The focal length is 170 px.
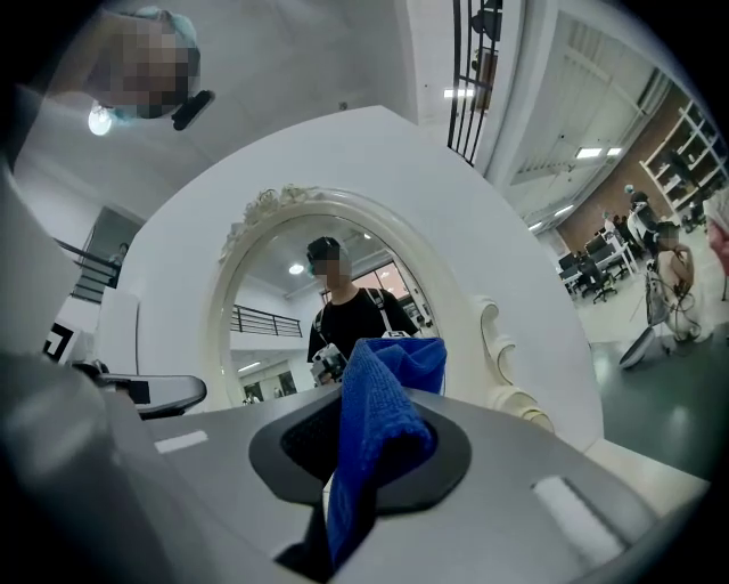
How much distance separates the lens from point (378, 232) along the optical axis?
286mm

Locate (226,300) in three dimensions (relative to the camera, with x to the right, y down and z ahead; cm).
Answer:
(-33.8, 0.9, 36.0)

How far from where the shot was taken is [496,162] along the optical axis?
62.02 inches

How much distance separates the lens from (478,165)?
1.830 metres

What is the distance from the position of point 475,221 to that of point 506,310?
0.175 m

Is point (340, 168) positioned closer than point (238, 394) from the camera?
No

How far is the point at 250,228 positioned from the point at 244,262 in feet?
0.290

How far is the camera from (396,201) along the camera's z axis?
12.56 inches

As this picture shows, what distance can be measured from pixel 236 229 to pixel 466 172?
56.8 centimetres

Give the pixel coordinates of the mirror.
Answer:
(235, 298)

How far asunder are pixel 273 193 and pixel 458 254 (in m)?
0.404

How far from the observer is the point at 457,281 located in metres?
0.223

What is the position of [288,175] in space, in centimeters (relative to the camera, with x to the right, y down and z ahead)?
(-22.3, -36.1, 42.8)

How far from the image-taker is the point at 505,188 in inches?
68.73

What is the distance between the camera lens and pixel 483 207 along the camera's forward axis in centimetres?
29.1

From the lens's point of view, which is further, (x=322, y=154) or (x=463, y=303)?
(x=322, y=154)

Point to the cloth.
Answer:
[382, 418]

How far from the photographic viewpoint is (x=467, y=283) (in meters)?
0.247

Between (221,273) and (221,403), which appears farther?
(221,273)
